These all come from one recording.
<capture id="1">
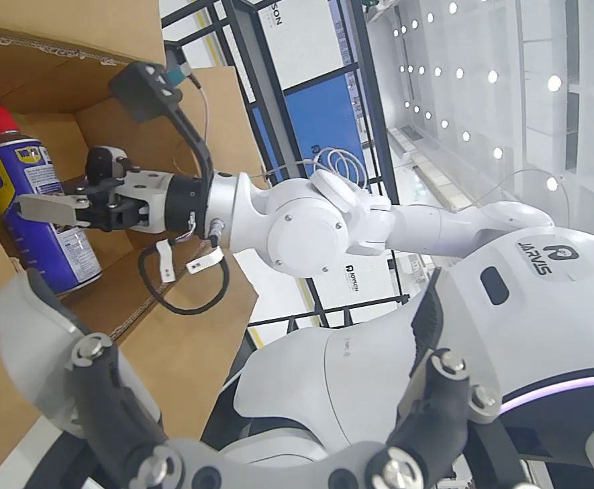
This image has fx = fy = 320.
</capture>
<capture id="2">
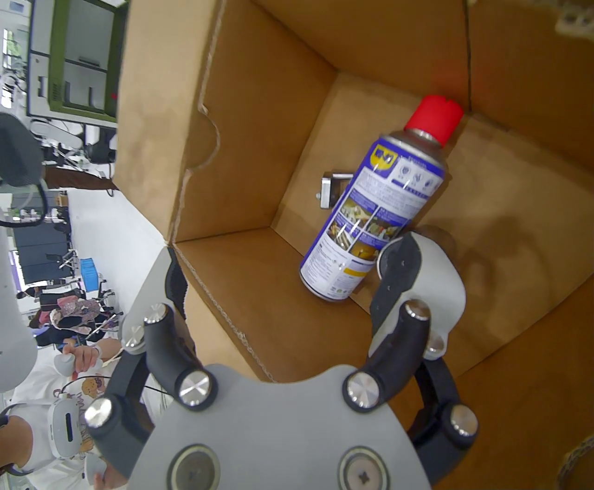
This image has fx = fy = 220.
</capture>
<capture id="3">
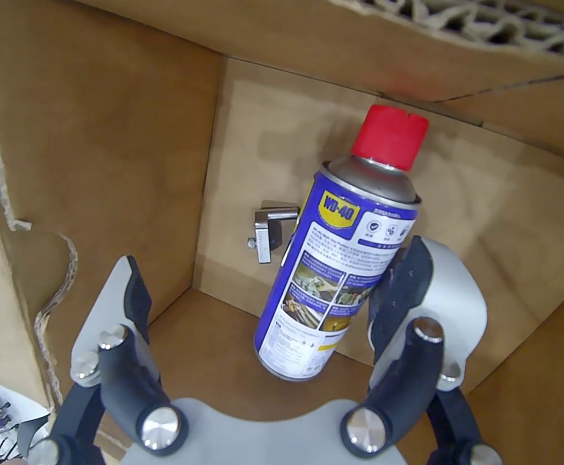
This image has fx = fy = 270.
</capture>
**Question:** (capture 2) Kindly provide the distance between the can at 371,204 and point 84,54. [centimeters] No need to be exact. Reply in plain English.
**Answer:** About 176 centimeters, straight-line.

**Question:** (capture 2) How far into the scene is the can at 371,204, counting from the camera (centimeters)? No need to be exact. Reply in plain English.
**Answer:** 18 centimeters.

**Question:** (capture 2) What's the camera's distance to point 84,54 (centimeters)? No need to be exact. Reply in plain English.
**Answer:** That's 105 centimeters.

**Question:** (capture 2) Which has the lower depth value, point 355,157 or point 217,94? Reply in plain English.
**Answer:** Point 217,94 sits closer.

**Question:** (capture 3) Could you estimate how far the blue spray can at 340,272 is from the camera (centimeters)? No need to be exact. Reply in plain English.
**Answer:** That's 15 centimeters.

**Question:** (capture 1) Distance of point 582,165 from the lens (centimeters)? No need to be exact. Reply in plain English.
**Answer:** That's 433 centimeters.

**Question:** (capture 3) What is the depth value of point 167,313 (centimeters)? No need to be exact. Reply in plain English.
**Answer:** I'd say 25 centimeters.

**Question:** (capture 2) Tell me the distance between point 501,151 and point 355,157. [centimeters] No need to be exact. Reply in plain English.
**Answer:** Just about 13 centimeters.

